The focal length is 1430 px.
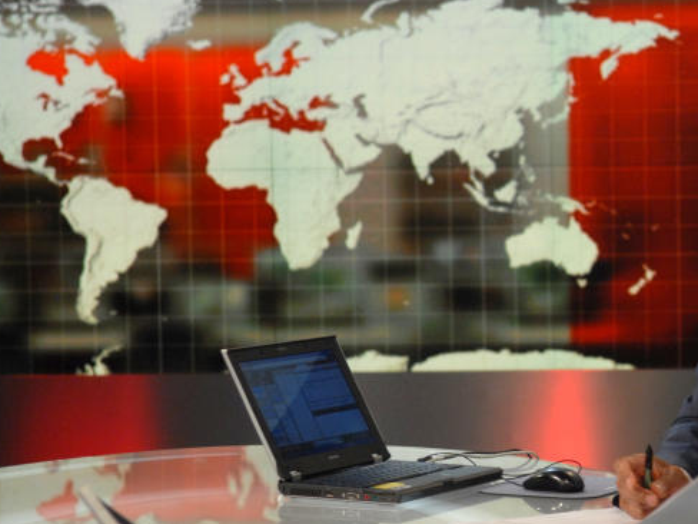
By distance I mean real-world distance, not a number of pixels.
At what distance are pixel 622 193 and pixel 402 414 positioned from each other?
103 centimetres

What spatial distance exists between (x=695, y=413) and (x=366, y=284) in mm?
2571

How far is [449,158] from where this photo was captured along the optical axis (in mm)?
4714

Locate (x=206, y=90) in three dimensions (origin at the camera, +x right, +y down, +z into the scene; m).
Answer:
(-0.47, -0.56, 4.77)

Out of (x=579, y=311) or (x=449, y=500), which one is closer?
(x=449, y=500)

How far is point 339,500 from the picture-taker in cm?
217

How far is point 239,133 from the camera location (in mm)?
4770

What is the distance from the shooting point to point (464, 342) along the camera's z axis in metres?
4.77

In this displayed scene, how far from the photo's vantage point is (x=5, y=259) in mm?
4872

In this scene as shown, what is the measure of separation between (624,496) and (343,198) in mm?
2874

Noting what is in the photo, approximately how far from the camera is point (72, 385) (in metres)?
4.89

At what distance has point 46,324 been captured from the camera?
487 cm

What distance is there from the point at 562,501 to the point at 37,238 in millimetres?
3065

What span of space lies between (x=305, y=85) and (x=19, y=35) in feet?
3.14

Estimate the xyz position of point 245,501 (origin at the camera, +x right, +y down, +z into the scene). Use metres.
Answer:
(-0.16, 0.36, 2.18)

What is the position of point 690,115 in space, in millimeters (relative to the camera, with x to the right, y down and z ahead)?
(1119, -481, 4636)

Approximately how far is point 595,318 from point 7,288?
1965 millimetres

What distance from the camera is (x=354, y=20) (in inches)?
185

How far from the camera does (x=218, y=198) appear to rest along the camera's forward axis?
4.79 meters

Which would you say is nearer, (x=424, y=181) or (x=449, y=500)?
(x=449, y=500)

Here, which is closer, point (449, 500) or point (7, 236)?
point (449, 500)
